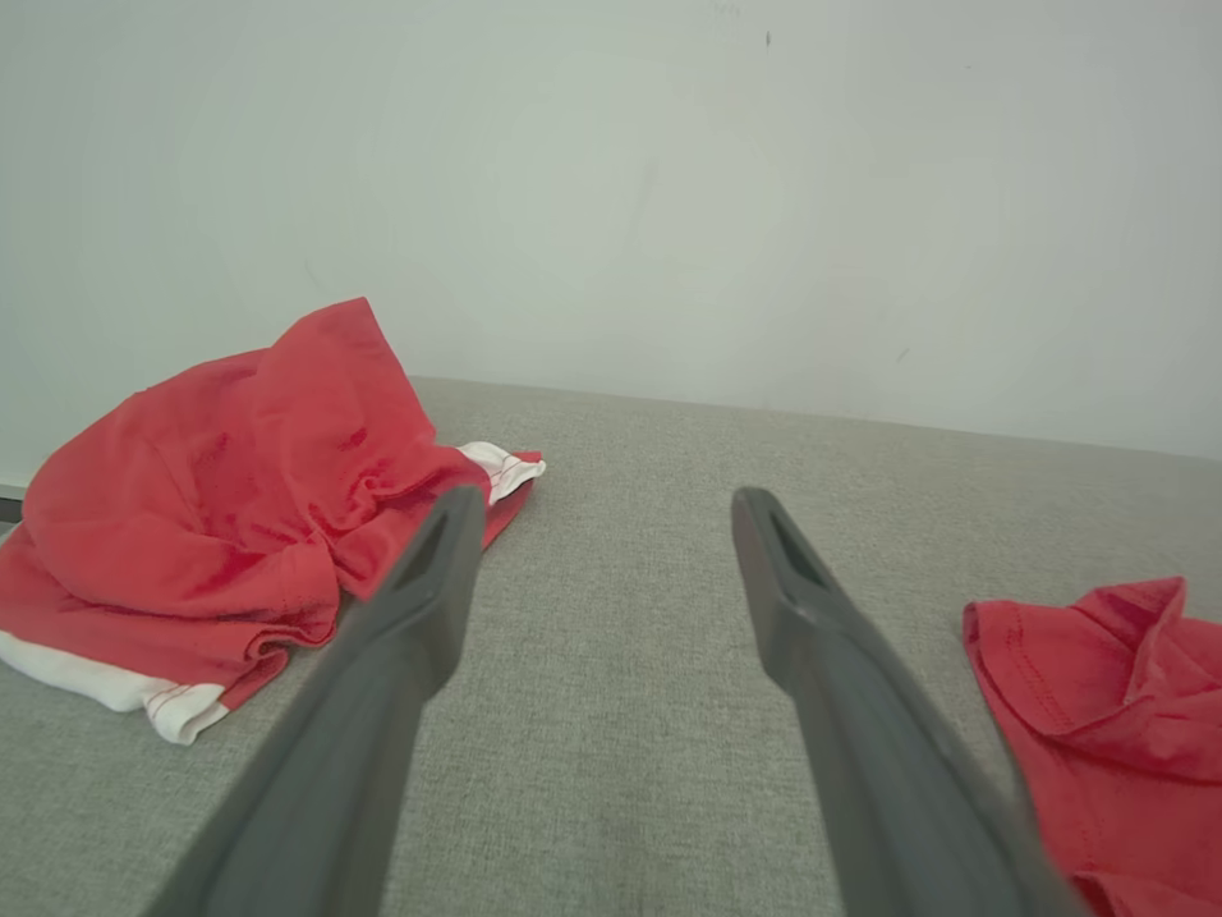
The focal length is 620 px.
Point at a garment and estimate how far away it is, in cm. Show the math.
Pixel: (229, 507)
Opposite edges: (15, 667), (415, 399)
Span in pixels = √((415 - 15)² + (667 - 399)²) = 481 px
True span ≈ 20.8 cm
Depth = focal length × true span / span in pixels = 620 × 20.8 / 481 = 26.8 cm
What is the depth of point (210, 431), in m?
0.310
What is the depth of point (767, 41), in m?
0.479
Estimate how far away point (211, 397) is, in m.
0.326
